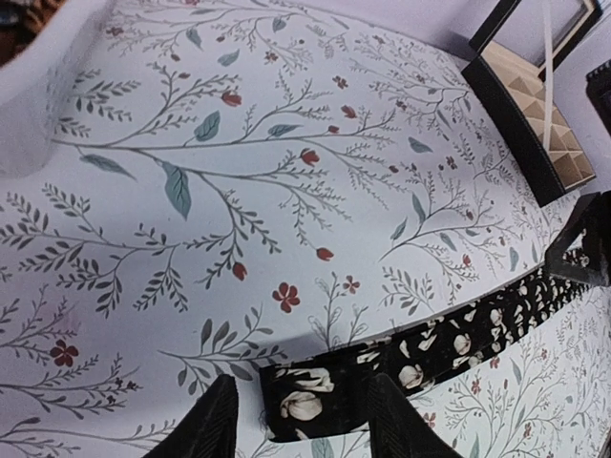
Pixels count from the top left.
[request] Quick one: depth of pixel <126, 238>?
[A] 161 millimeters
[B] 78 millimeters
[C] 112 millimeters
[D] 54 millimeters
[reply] [A]
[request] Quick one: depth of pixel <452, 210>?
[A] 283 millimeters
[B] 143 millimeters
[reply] [A]
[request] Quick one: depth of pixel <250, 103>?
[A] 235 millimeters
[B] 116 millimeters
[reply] [A]
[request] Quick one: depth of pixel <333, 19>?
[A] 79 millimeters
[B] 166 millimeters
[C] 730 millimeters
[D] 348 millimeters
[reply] [D]
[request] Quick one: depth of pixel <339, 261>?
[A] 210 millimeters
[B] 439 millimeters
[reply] [A]
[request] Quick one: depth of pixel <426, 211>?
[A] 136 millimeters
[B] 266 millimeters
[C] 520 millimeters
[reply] [B]
